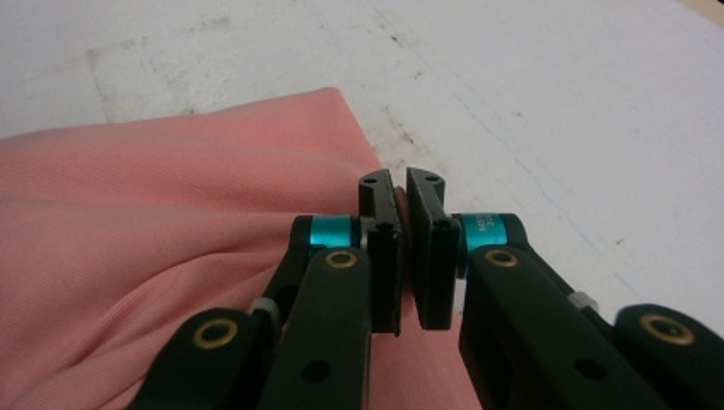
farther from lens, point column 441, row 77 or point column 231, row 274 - Point column 441, row 77
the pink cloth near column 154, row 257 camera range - 11.6 cm
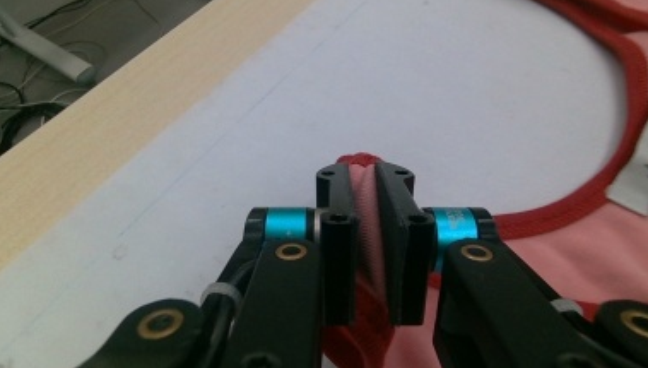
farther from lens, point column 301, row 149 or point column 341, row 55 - Point column 341, row 55
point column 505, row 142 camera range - 15.4 cm
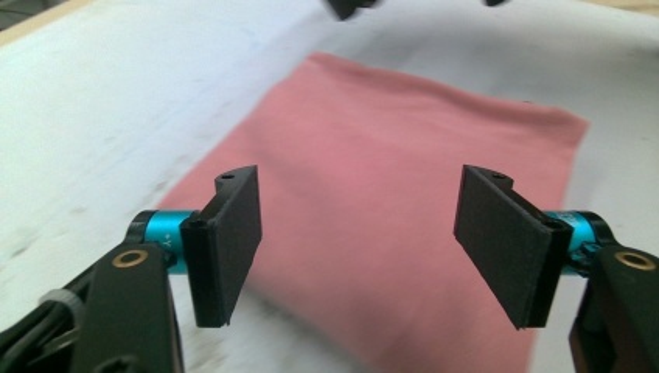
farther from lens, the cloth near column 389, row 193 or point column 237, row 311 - The cloth near column 389, row 193
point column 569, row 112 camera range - 22.6 cm
